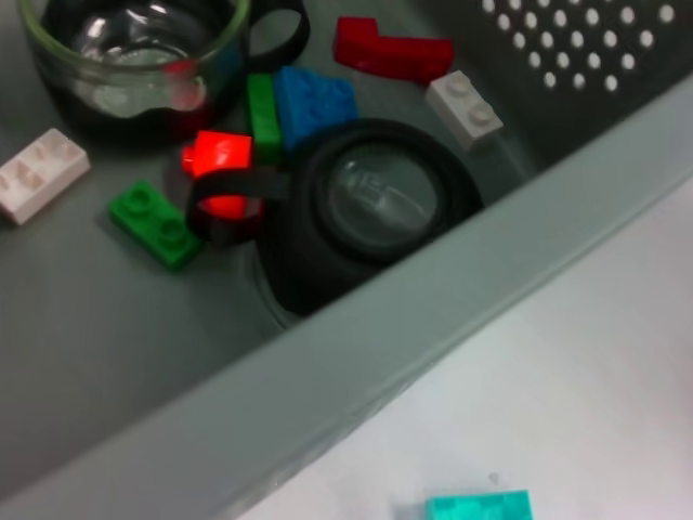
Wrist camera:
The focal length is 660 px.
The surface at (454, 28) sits 285 mm from the camera.
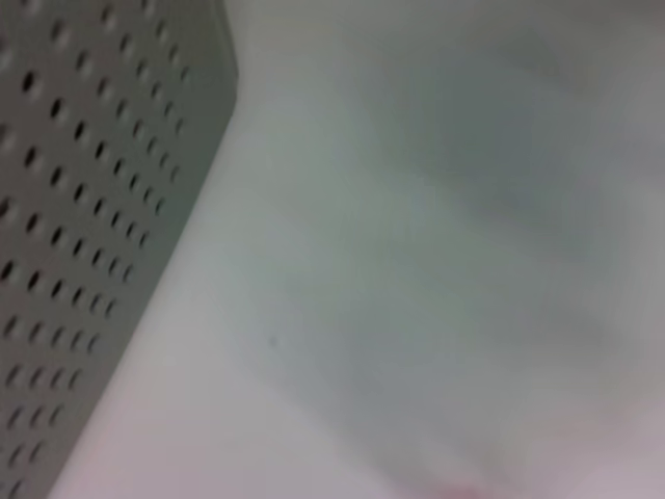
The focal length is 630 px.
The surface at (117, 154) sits 144 mm from the camera.
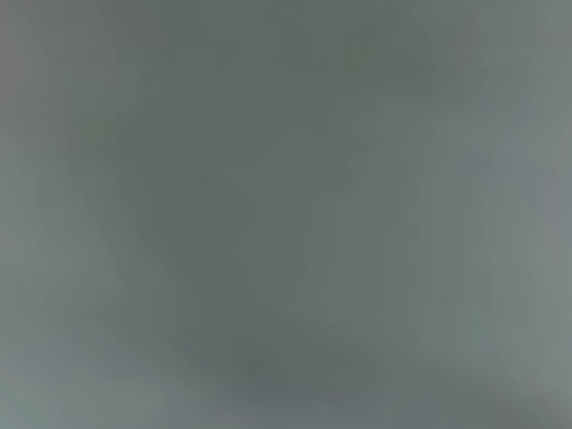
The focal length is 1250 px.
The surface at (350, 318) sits 219 mm from the camera.
